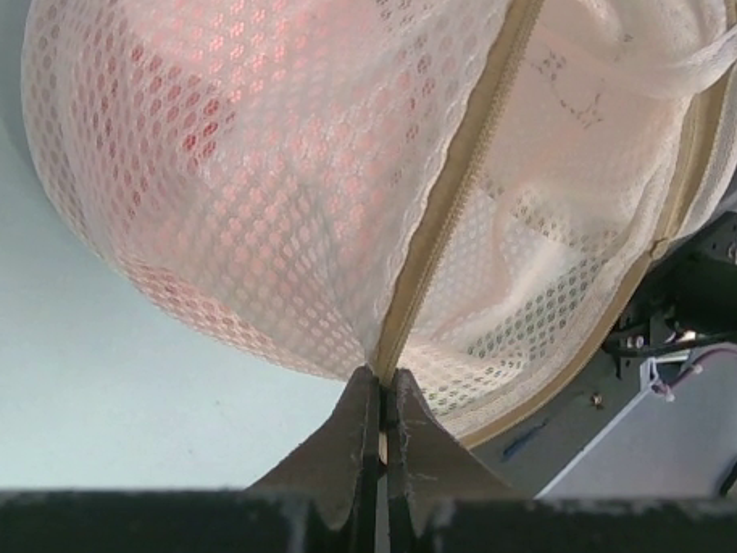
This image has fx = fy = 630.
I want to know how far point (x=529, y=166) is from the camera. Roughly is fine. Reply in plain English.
Roughly 21 cm.
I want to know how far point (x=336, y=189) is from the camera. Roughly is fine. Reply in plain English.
Roughly 13 cm.
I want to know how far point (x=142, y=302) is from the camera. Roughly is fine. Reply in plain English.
Roughly 24 cm.
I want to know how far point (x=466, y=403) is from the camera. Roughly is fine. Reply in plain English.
Roughly 19 cm.
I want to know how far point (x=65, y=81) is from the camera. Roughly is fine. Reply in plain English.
Roughly 18 cm.
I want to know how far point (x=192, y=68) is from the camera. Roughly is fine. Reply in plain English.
Roughly 15 cm.
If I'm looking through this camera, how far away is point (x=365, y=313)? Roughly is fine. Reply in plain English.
Estimated at 13 cm.
